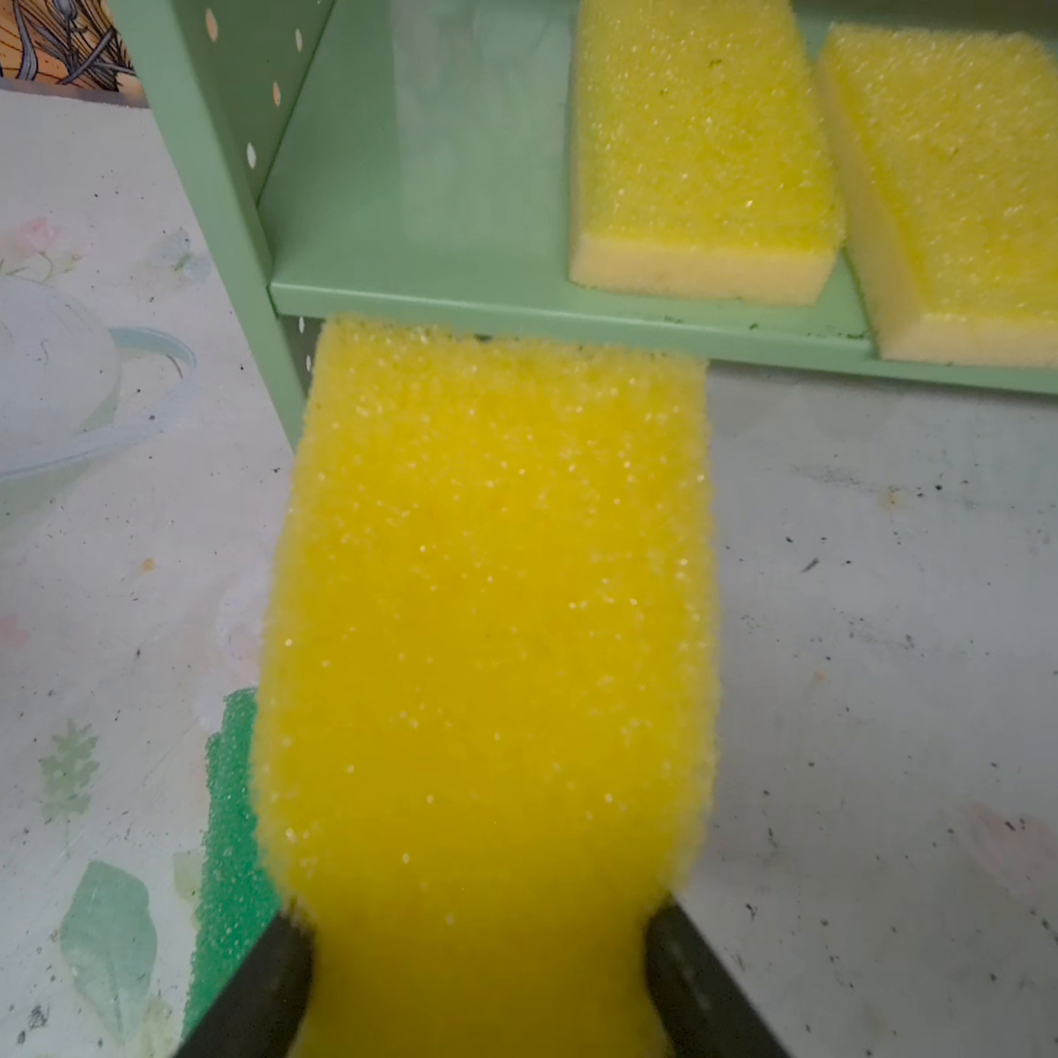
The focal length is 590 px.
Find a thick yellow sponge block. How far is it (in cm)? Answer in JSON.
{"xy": [703, 178], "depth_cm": 15.7}
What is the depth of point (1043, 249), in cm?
14.8
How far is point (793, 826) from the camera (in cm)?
23.0
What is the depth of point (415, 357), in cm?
10.2
